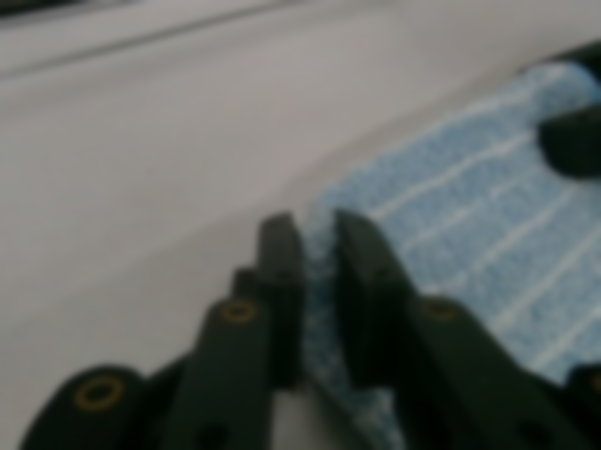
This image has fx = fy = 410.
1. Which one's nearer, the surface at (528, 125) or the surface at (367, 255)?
The surface at (367, 255)
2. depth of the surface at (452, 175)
114 millimetres
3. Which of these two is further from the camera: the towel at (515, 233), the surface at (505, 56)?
The surface at (505, 56)
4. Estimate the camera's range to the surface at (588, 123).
122 millimetres
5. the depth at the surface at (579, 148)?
126 millimetres
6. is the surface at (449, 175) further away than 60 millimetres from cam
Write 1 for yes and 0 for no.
1
